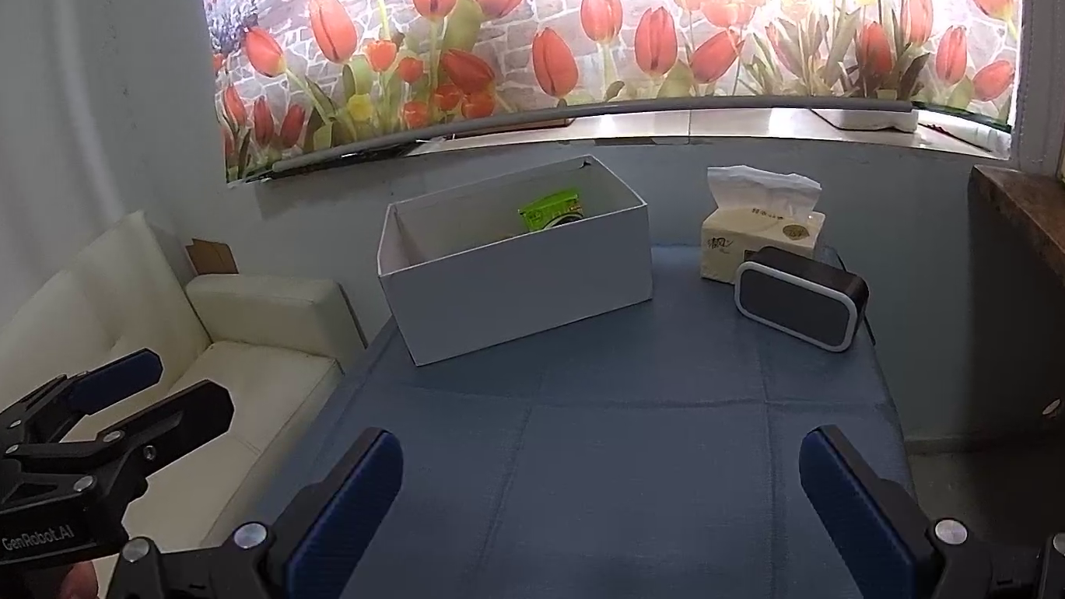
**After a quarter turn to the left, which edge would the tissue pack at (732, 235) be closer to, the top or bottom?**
top

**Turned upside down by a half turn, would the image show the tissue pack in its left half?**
yes

